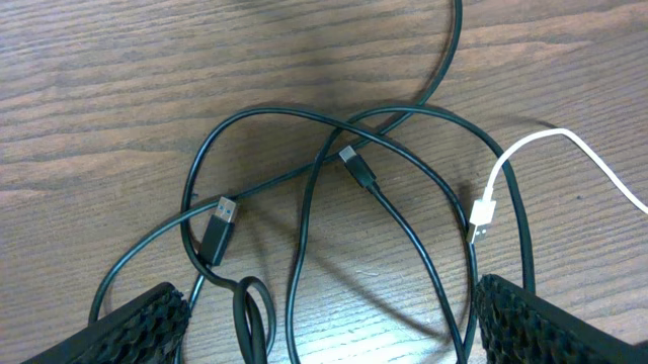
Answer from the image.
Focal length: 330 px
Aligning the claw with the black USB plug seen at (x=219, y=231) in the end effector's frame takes 61 mm left and 35 mm down.
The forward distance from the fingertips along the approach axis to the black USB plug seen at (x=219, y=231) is 86 mm.
